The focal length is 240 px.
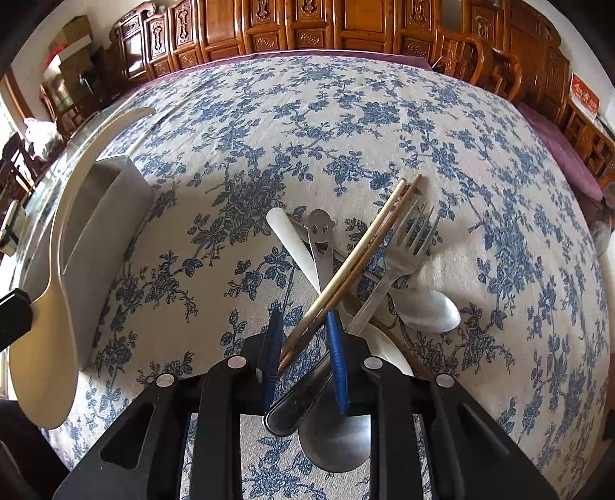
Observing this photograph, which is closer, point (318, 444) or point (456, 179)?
point (318, 444)

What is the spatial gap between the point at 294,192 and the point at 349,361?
0.470ft

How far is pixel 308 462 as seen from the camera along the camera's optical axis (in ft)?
0.329

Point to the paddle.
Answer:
[50, 308]

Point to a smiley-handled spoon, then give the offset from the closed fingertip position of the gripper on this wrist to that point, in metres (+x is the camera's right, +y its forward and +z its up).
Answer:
(321,239), offset (0.009, 0.026, 0.050)

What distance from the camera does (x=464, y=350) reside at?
12.1 cm

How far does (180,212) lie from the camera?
190mm

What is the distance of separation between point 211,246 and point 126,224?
0.095 metres

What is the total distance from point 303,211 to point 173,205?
125mm

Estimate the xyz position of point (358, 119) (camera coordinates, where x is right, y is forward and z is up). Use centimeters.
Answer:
(6.0, 23.6, 16.3)

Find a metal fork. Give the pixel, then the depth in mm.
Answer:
(396, 265), 148 mm

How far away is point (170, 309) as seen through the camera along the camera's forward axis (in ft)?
0.490

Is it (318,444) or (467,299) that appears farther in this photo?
(467,299)

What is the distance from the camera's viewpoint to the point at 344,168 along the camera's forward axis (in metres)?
0.197

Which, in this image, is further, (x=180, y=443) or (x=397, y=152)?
(x=397, y=152)

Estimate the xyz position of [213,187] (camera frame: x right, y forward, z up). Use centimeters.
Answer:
(-8.5, 19.9, 6.7)

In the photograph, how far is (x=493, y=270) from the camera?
0.143m

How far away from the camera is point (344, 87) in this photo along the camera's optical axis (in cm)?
28.3

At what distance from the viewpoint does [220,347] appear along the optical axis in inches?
5.35
